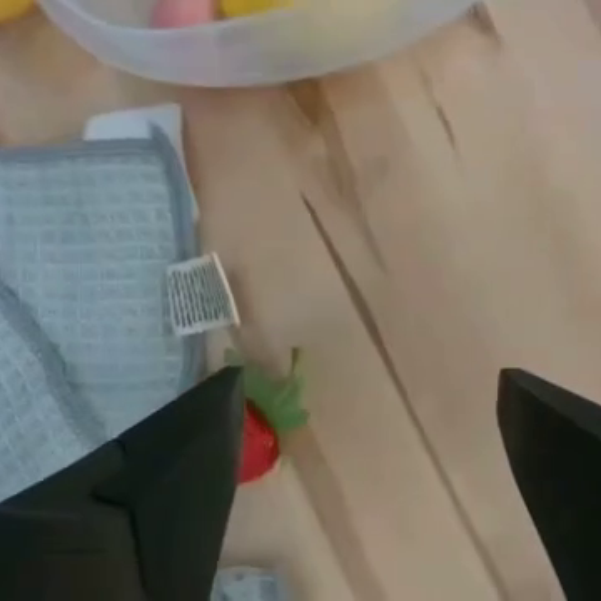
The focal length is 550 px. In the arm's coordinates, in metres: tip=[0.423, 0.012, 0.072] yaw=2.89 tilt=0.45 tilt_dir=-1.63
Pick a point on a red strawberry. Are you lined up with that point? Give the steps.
Red strawberry: at (256, 438)
Going straight down, the gripper lands at: (387, 371)
Gap right in the picture ≈ -0.039 m
Gap up in the picture ≈ -0.018 m
Picture right, in the arm's axes = (cos(yaw), sin(yaw)) = (cos(2.89), sin(2.89)) = (-0.969, 0.249)
Picture up, in the arm's axes = (-sin(yaw), cos(yaw)) = (-0.249, -0.969)
Move = gap right × picture right + gap up × picture up = -0.039 × (-0.969, 0.249) + (-0.018) × (-0.249, -0.969) = (0.042, 0.008) m
New position = tip + move = (0.423, 0.012) + (0.042, 0.008) = (0.465, 0.020) m
Length of the move = √(0.042² + 0.008²) = 0.043 m
Lined up (within 0.02 m)? 0.043 ≥ 0.02, so no
